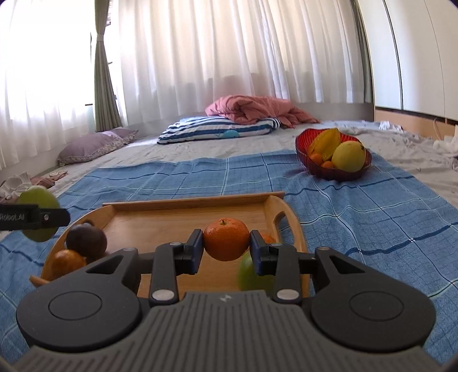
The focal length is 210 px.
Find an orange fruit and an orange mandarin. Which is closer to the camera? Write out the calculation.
Orange fruit: pixel (67, 261), depth ≈ 19.0 cm
Orange mandarin: pixel (226, 239), depth ≈ 12.6 cm
Compare the depths: 12.6 < 19.0
Closer to the camera: orange mandarin
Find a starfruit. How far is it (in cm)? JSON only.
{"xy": [326, 144], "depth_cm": 50.9}
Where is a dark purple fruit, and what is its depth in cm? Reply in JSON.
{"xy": [85, 240], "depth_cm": 23.6}
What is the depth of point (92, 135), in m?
1.339
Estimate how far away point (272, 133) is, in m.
1.142
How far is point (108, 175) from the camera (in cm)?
66.1
